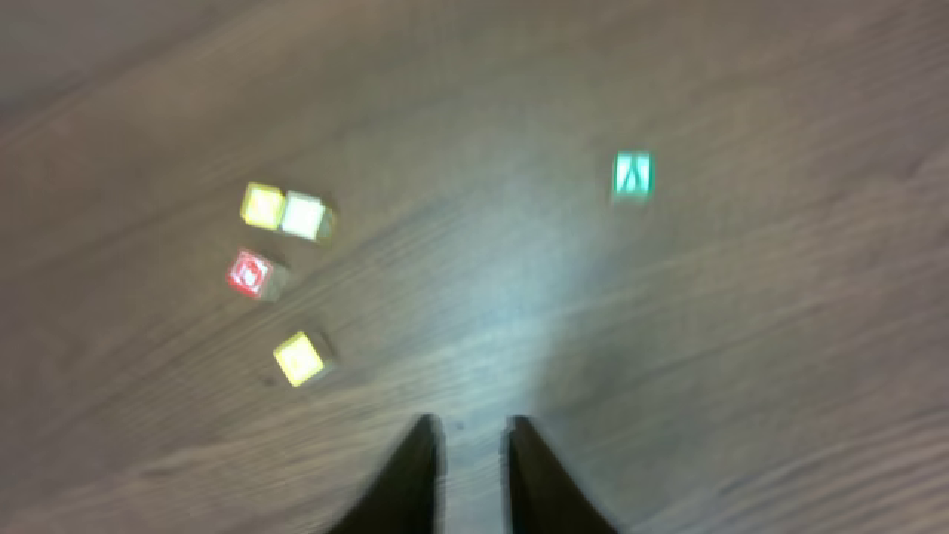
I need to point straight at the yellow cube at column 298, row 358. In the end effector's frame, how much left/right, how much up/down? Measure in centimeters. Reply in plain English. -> The gripper should go 13.5 cm to the left and 15.0 cm down.
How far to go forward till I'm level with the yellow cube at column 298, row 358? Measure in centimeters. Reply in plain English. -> Close to 23.7 cm.
